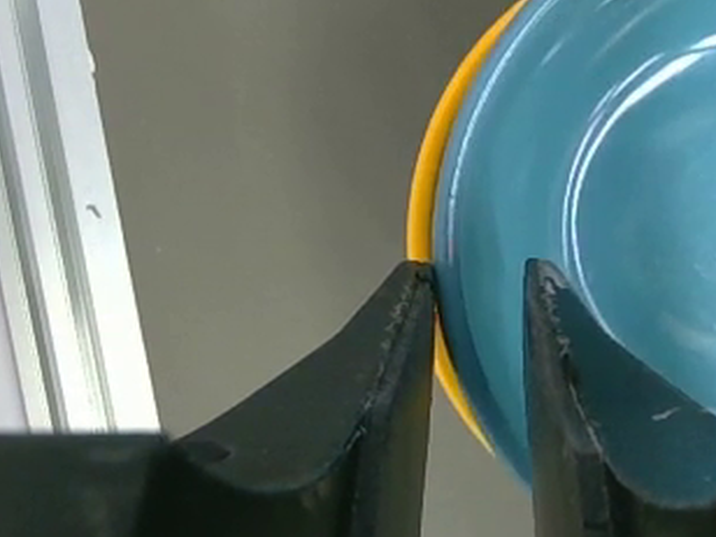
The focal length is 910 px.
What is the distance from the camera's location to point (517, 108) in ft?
0.498

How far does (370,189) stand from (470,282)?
12.1cm

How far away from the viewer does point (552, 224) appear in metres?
0.165

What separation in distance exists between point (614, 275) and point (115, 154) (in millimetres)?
176

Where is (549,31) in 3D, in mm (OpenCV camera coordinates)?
(31, -39, 142)

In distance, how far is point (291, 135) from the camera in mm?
268

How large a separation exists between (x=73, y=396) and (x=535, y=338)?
25.7cm

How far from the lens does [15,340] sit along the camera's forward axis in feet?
1.154

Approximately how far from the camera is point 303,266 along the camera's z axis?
275mm

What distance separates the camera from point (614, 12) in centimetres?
14.7

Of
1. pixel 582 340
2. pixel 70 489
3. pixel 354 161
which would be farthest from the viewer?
pixel 354 161

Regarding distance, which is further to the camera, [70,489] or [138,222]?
[138,222]

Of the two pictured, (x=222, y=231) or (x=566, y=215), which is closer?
(x=566, y=215)

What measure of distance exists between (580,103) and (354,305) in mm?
127

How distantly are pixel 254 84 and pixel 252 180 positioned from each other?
28 millimetres

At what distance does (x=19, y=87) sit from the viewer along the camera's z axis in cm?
31.9

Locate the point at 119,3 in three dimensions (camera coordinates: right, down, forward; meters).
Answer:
(-0.072, -0.080, 0.278)

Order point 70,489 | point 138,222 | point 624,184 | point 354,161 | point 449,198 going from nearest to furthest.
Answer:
point 70,489
point 449,198
point 624,184
point 354,161
point 138,222

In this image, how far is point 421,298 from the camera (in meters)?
0.127

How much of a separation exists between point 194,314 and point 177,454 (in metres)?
0.254

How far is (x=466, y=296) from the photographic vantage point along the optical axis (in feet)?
0.474

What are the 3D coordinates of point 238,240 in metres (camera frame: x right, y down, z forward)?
(-0.035, -0.009, 0.279)
